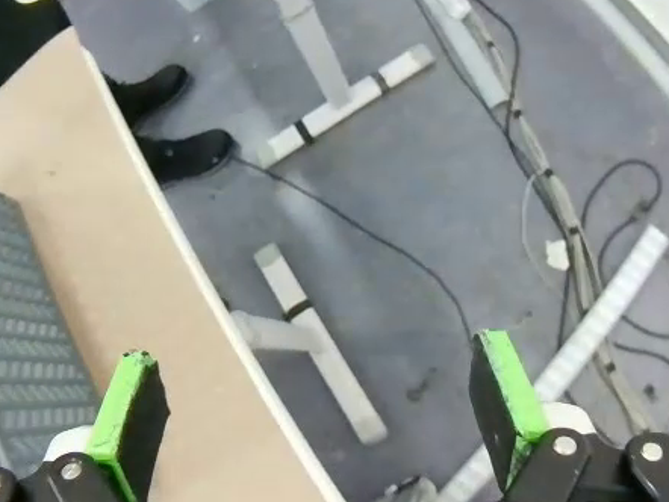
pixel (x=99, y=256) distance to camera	40 cm
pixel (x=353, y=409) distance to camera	116 cm
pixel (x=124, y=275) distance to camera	39 cm
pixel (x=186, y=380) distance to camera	36 cm
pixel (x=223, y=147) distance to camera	135 cm
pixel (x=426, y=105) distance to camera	129 cm
